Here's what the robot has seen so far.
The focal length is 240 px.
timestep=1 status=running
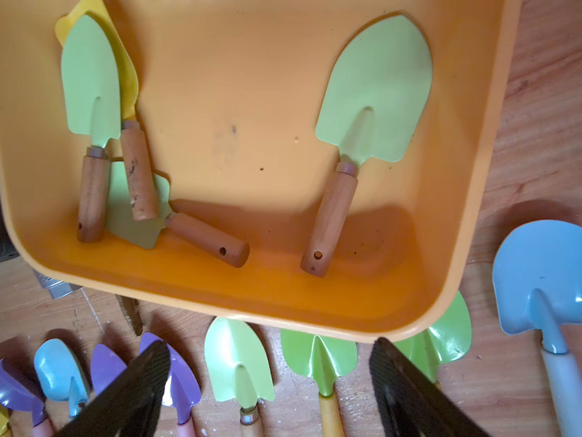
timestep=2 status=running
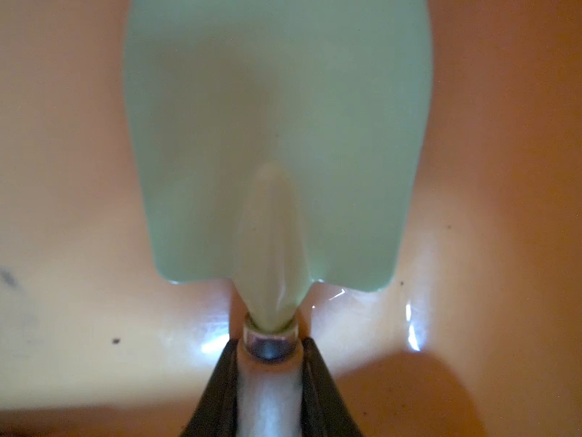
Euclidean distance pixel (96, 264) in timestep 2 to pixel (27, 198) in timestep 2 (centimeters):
3
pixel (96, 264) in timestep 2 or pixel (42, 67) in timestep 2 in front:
pixel (42, 67) in timestep 2
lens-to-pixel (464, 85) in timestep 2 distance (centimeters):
7
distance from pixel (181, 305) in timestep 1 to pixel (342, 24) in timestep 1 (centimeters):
24
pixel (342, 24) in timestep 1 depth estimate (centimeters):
19
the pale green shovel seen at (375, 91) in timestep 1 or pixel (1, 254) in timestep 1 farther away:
pixel (1, 254) in timestep 1
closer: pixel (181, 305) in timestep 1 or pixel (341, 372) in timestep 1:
pixel (181, 305) in timestep 1
